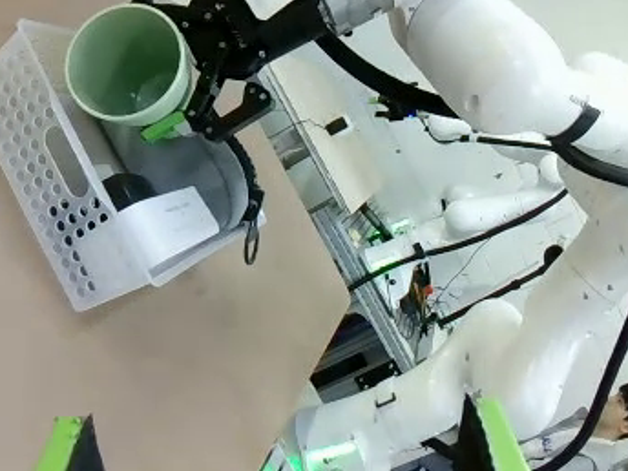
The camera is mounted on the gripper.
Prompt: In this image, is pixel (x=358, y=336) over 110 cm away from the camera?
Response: Yes.

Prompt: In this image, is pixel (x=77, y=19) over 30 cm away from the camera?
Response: Yes.

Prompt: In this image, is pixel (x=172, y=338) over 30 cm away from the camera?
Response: Yes.

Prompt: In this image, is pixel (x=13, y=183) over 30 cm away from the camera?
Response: Yes.

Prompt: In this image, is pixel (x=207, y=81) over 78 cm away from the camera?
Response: No.

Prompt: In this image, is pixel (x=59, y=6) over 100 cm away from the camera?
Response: No.

